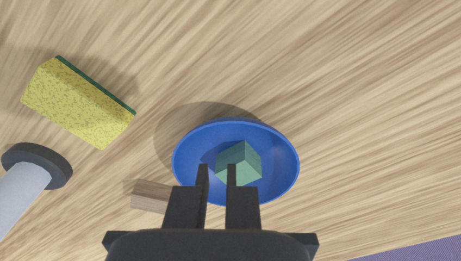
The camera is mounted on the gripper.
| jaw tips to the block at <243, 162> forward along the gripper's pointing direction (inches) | 4 |
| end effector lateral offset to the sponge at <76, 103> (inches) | left: 6 |
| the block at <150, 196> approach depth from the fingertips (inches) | 5 |
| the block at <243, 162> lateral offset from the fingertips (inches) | right: 1 |
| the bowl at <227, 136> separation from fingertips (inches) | 6 |
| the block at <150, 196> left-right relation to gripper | left |
